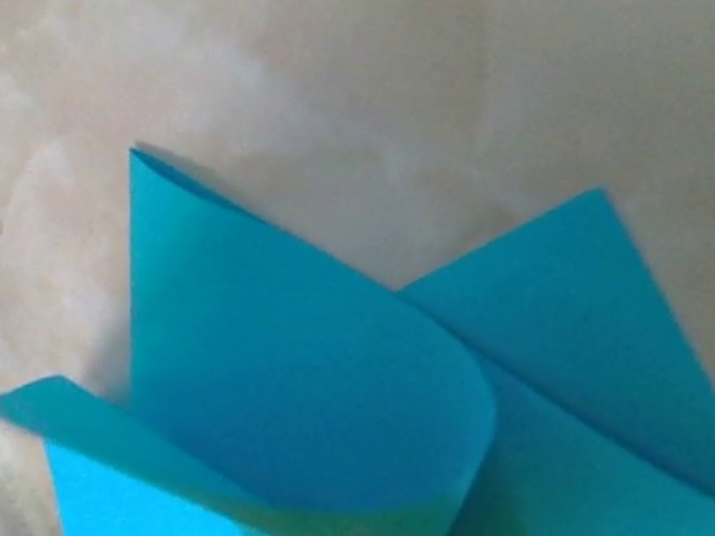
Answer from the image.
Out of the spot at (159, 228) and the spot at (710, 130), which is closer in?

the spot at (710, 130)

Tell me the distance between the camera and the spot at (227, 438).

approximately 3.5 inches

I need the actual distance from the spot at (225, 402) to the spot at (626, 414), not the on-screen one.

approximately 1.9 inches

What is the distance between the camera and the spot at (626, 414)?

approximately 2.1 inches

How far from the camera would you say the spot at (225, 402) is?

approximately 3.4 inches

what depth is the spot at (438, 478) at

approximately 2.7 inches

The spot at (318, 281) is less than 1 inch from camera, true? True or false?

false

